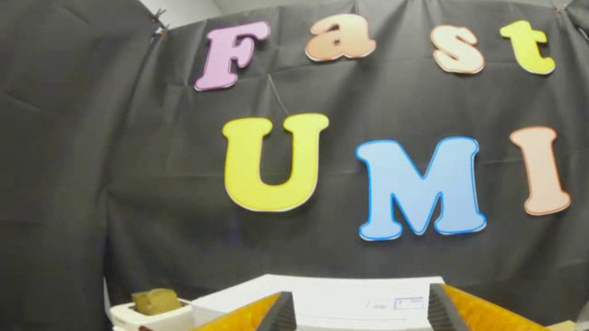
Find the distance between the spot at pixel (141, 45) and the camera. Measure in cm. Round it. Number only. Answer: 119
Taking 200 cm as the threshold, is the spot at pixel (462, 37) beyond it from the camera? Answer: No
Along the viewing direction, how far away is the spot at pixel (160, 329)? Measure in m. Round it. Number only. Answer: 0.52
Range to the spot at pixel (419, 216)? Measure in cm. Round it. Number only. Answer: 76
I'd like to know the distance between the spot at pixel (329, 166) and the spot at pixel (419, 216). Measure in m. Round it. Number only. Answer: 0.31
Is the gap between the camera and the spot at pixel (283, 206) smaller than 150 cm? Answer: Yes
